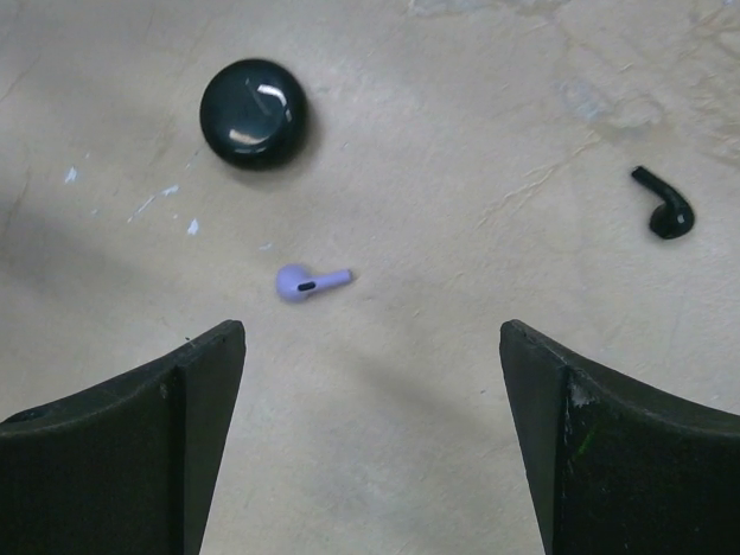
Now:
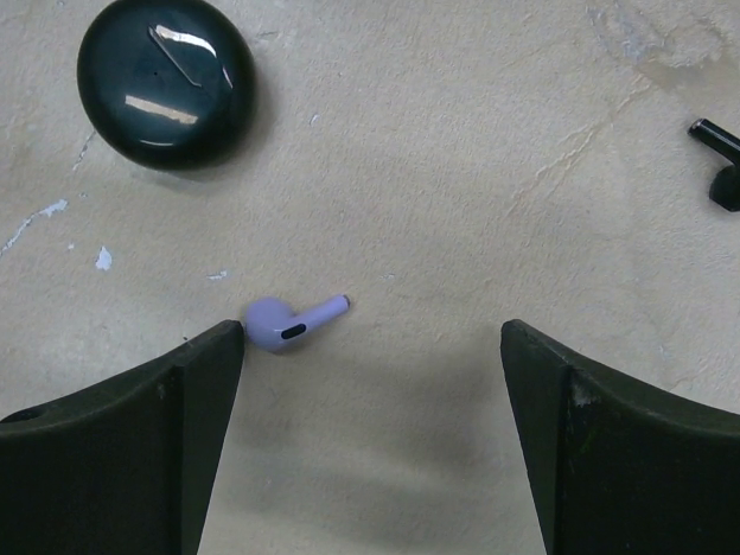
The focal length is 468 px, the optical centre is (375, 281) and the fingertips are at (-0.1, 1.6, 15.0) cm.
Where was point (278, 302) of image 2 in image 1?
[302, 270]
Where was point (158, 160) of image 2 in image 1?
[239, 164]
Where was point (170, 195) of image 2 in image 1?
[243, 188]
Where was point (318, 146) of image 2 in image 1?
[345, 164]
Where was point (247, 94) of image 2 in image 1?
[300, 124]
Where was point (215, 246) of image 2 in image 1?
[266, 226]
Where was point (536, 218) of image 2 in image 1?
[501, 231]
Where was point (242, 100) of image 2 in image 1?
[296, 128]
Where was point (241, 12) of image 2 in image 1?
[307, 75]
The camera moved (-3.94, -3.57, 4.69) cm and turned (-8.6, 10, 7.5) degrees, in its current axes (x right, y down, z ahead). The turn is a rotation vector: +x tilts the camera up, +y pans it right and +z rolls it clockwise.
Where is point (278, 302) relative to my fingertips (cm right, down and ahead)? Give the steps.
Same point in image 1: (302, 270)
Lens distortion: small
Corrected for the turn = (302, 270) rotated by (8.6, -10, -7.5) degrees = (208, 213)
Parallax in y = 213 - 302 = -89 px
Pixels from centre = 213 - 281 = -68 px
Depth = (focal length · move down - pixels from centre · move ahead) / parallax = (468 · (-3.57) - (-68) · 4.69) / (-89) = (-1670.76 - (-318.92)) / (-89) = -1351.84 / (-89) = 15.2 cm
Right of the camera = (x - centre x) · depth / focal length = (278 - 375) · 15.2 / 468 = -3.2 cm
Down from the camera = (y - centre y) · depth / focal length = (302 - 281) · 15.2 / 468 = 0.7 cm
From the fingertips = (right, down, depth) - fingertips = (-3.2, 0.7, 15.2) - (-0.1, 1.6, 15.0) = (-3.1, -0.9, 0.2) cm
Between the fingers? maybe
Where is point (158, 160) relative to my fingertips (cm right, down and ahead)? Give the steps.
Same point in image 1: (239, 164)
Lens distortion: small
Corrected for the turn = (239, 164) rotated by (8.6, -10, -7.5) degrees = (114, 101)
Parallax in y = 101 - 160 = -59 px
Pixels from centre = 101 - 281 = -180 px
Depth = (focal length · move down - pixels from centre · move ahead) / parallax = (468 · (-3.57) - (-180) · 4.69) / (-59) = (-1670.76 - (-844.2)) / (-59) = -826.56 / (-59) = 14.0 cm
Right of the camera = (x - centre x) · depth / focal length = (158 - 375) · 14.0 / 468 = -6.5 cm
Down from the camera = (y - centre y) · depth / focal length = (160 - 281) · 14.0 / 468 = -3.6 cm
From the fingertips = (right, down, depth) - fingertips = (-6.5, -3.6, 14.0) - (-0.1, 1.6, 15.0) = (-6.4, -5.2, -1.0) cm
Between the fingers? no
